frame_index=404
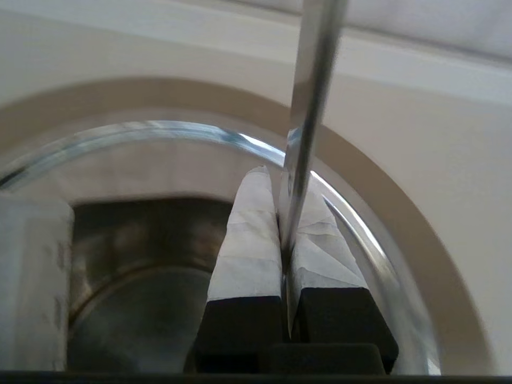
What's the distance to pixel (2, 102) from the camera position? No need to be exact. approx. 19 centimeters
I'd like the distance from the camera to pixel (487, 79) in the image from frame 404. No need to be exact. approx. 27 centimeters
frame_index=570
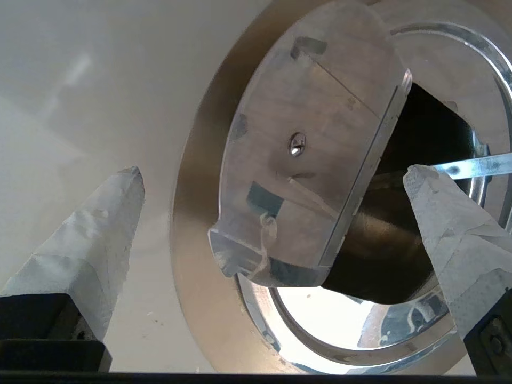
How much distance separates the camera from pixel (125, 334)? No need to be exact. approx. 17 centimeters
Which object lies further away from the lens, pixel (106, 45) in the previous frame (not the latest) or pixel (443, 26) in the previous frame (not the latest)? pixel (443, 26) in the previous frame (not the latest)
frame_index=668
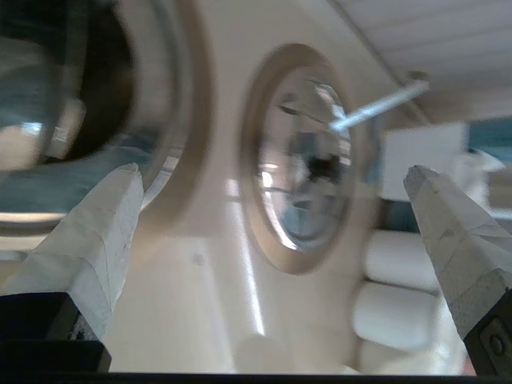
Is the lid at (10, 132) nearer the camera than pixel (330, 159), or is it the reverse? the lid at (10, 132)
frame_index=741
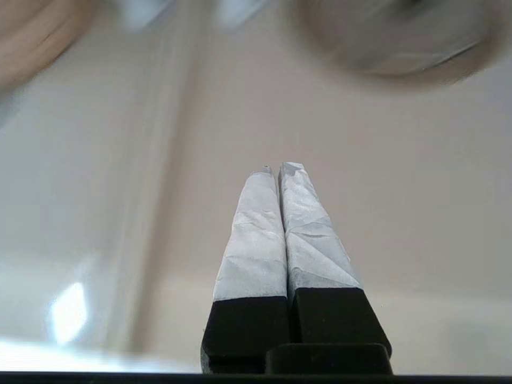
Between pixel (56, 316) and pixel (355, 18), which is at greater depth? pixel (355, 18)
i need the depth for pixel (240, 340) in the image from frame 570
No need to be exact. approx. 20 centimeters
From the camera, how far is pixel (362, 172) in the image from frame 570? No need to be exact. approx. 20 centimeters
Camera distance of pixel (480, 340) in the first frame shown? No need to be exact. approx. 18 centimeters
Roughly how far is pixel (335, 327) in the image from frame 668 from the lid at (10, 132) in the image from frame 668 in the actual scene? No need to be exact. approx. 54 centimeters
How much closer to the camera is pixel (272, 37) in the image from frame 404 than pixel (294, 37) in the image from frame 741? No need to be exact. 25 centimeters
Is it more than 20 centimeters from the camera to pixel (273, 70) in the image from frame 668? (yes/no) yes
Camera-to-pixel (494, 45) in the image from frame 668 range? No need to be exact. approx. 55 centimeters
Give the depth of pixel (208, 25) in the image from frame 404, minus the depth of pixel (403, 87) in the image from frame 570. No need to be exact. 4 centimeters
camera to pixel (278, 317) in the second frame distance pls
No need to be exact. approx. 21 centimeters
